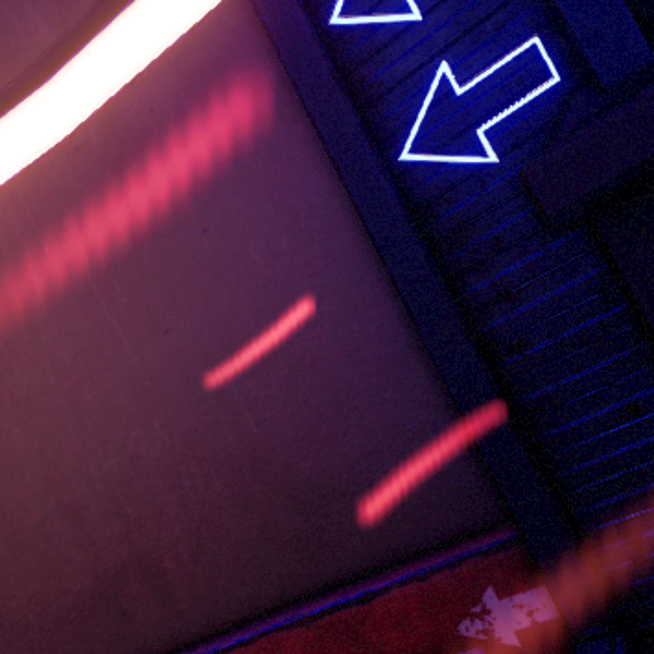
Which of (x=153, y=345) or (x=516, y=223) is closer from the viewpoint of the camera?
(x=516, y=223)

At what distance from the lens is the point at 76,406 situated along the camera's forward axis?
24.5 feet

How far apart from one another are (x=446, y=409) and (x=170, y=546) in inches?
149

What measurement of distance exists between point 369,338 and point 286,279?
1154mm

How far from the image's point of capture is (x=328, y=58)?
5623 mm

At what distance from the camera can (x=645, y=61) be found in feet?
15.1

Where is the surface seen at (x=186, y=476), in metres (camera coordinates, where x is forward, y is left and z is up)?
(6.98, 1.69, -1.83)

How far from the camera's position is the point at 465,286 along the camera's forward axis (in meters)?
5.33

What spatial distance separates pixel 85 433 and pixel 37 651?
9.96 ft

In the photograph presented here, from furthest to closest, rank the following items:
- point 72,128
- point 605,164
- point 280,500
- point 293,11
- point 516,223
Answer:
point 72,128, point 280,500, point 293,11, point 516,223, point 605,164

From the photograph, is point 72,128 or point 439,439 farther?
point 72,128

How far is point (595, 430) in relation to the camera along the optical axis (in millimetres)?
4880

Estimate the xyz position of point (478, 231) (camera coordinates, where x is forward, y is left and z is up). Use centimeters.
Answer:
(529, -133, 81)

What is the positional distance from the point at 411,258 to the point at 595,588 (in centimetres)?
321

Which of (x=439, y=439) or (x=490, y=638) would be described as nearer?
(x=490, y=638)

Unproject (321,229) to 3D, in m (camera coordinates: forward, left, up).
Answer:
(6.47, 0.06, 1.00)

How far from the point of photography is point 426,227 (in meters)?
5.48

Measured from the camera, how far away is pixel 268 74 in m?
6.72

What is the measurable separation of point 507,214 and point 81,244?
518cm

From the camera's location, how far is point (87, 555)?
23.9 feet

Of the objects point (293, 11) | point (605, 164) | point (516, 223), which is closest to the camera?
point (605, 164)

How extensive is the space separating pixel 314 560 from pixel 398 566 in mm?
1013

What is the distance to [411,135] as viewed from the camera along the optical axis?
5.52 meters
